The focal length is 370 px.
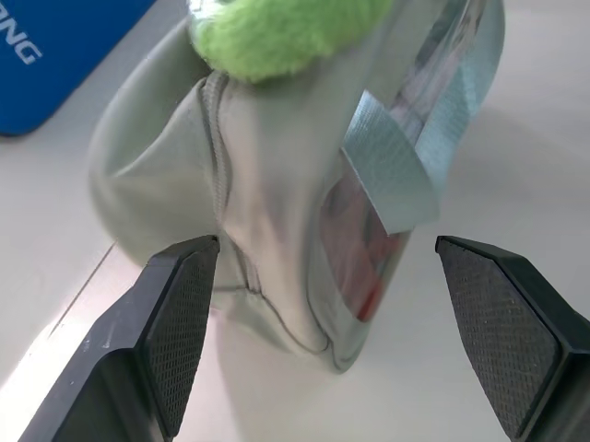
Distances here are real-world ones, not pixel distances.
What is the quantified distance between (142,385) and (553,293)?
7.7 cm

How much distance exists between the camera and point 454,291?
0.327ft

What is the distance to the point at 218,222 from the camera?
0.365 ft

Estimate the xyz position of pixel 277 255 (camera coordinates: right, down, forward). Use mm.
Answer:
(-5, 10, 109)

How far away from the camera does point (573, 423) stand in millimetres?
61

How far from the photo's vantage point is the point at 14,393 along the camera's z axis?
0.208 metres

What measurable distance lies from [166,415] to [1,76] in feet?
1.094

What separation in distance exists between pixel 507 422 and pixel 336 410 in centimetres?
11.9

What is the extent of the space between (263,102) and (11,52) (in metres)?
0.305

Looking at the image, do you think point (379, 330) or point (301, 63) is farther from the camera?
point (379, 330)

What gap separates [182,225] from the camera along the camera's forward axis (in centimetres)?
11.3

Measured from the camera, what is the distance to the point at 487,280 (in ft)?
0.263

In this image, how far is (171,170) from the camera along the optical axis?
10.3cm

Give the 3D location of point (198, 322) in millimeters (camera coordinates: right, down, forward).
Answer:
(-23, 23, 85)

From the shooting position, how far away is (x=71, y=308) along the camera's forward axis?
23.0 cm

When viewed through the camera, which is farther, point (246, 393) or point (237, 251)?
point (246, 393)

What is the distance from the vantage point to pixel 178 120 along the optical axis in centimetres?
10.0

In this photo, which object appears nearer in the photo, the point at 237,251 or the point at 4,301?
the point at 237,251

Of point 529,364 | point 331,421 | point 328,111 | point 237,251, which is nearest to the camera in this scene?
point 529,364

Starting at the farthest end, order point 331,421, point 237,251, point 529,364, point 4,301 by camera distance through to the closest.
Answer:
point 4,301, point 331,421, point 237,251, point 529,364

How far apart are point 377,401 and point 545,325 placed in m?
0.130

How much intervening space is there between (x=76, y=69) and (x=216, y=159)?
0.319 meters

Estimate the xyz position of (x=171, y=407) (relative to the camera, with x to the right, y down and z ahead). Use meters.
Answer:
(-0.024, 0.035, 0.068)
